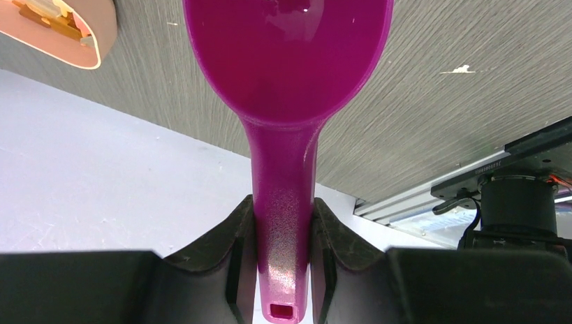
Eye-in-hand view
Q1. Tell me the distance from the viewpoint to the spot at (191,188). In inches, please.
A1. 21.5 inches

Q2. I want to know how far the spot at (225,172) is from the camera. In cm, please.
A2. 57.5 centimeters

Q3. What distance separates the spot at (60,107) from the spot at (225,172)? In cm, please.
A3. 30.8 centimeters

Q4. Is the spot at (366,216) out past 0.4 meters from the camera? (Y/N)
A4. Y

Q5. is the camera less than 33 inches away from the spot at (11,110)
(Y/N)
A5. Y

